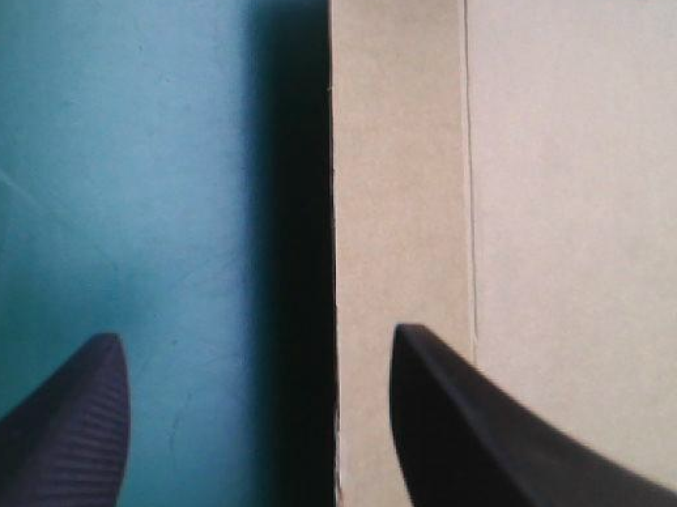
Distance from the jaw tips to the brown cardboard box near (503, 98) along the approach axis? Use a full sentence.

Along the gripper's pointing direction, the brown cardboard box near (503, 98) lies ahead of the fingertips by 19.6 centimetres.

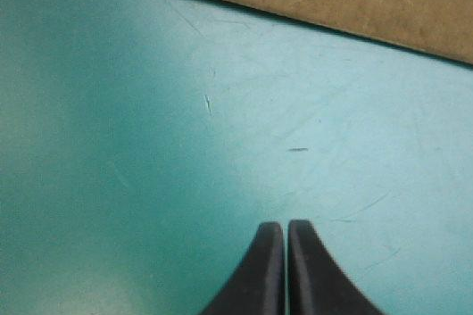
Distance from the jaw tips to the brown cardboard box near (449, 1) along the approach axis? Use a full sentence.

Along the gripper's pointing direction, the brown cardboard box near (449, 1) lies ahead of the fingertips by 12.2 centimetres.

